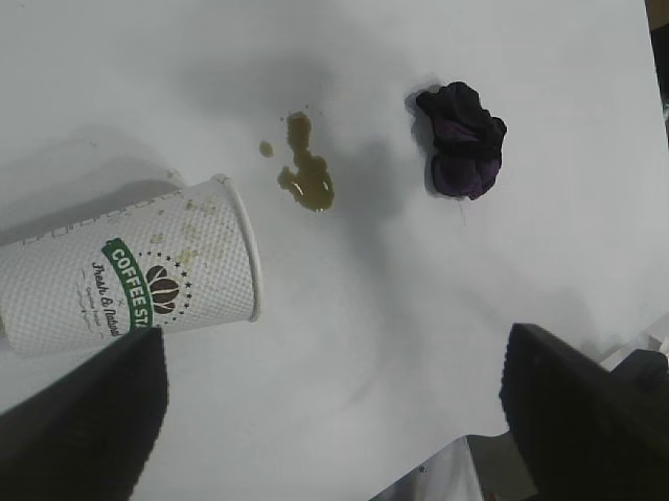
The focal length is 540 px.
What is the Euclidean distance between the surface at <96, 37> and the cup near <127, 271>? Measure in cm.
15.1 centimetres.
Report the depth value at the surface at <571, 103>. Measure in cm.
54.1 centimetres.
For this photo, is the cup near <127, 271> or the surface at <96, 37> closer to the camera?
The cup near <127, 271>.
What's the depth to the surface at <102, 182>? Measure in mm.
320 millimetres.
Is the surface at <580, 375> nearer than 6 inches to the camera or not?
Yep.
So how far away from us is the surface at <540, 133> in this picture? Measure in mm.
518 millimetres.
